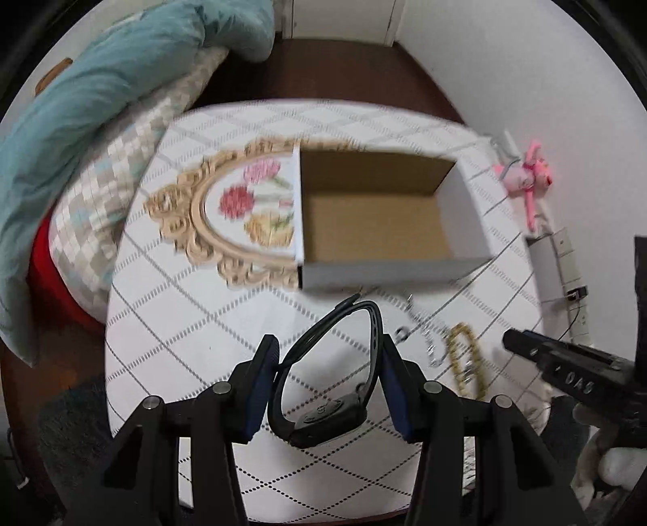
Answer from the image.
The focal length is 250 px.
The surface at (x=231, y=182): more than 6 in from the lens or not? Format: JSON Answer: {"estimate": true}
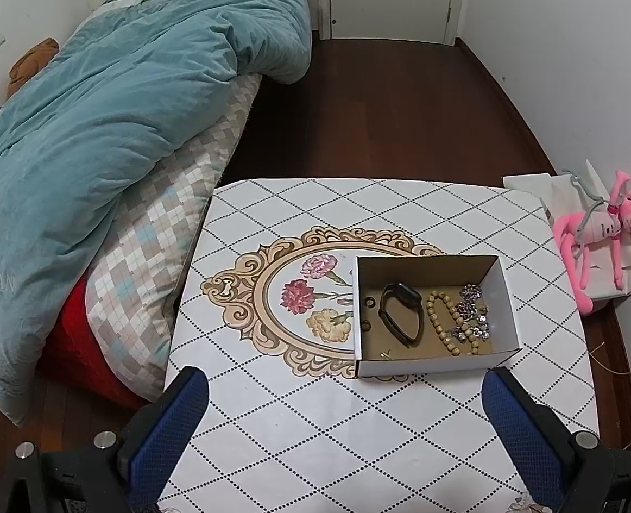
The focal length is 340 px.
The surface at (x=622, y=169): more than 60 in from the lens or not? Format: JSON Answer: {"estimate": false}
